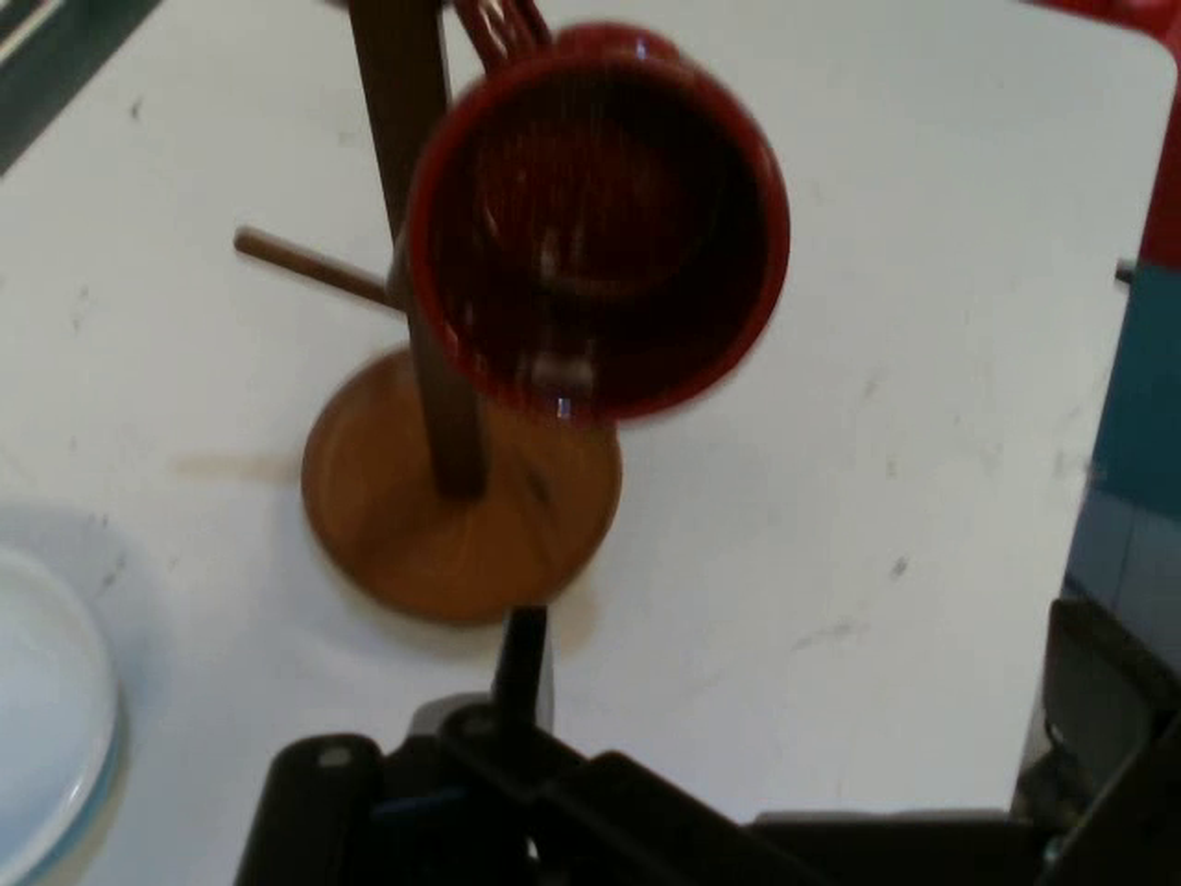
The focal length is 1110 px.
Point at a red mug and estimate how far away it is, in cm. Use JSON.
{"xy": [595, 222], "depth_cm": 35.7}
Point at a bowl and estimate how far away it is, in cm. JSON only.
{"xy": [47, 711], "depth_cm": 46.9}
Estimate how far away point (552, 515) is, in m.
0.512
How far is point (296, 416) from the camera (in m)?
0.555
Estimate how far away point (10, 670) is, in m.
0.475
